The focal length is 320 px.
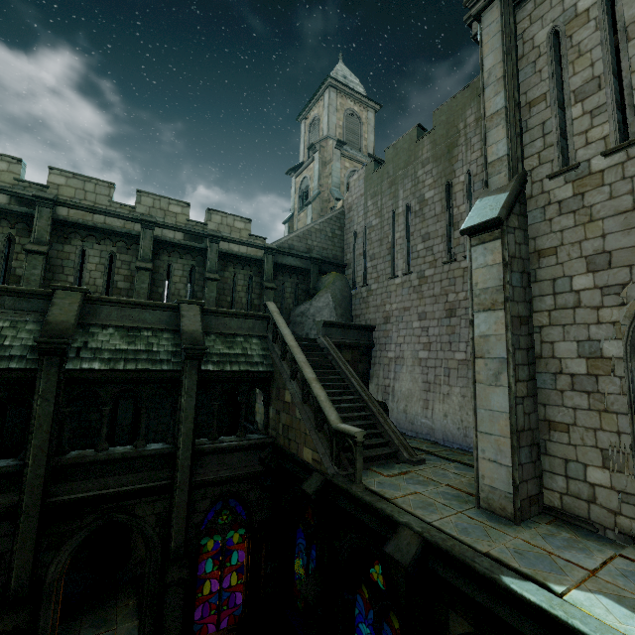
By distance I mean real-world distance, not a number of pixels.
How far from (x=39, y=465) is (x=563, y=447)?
39.7ft

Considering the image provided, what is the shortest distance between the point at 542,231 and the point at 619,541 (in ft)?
19.8

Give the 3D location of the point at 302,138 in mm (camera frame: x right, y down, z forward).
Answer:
(-1453, -16922, 30000)

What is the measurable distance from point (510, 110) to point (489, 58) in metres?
1.71

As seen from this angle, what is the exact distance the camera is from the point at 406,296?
14.8 meters

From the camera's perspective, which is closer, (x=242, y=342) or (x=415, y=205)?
(x=242, y=342)

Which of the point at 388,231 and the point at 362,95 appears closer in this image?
the point at 388,231

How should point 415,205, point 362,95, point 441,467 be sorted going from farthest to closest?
point 362,95 > point 415,205 > point 441,467

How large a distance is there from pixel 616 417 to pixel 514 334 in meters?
2.13

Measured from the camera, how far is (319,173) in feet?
82.2

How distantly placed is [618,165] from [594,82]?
77.3 inches

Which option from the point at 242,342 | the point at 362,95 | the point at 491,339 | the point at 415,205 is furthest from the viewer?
the point at 362,95

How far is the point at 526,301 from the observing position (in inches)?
277

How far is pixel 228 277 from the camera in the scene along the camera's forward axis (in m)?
15.9

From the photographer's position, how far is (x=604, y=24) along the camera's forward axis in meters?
6.46

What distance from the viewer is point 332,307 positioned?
1684 centimetres

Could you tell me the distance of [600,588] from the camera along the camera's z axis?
14.2 ft

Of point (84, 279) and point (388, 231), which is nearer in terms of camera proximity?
point (84, 279)

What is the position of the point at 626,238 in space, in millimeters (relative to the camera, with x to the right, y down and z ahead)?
(5704, -1456, 5859)

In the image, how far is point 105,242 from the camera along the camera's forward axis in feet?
43.7

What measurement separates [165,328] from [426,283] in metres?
10.7

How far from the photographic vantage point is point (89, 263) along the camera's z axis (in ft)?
42.5

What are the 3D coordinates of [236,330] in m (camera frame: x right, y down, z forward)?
(-3.20, 0.53, 12.55)
